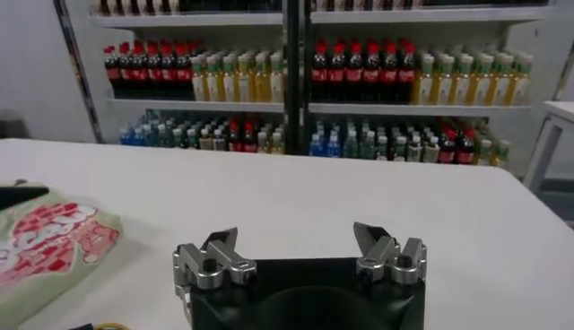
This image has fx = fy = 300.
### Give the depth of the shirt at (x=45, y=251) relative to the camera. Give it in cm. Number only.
33.4

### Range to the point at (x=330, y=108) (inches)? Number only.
50.3

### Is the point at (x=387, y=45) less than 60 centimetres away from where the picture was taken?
no

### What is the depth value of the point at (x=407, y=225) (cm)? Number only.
43.0

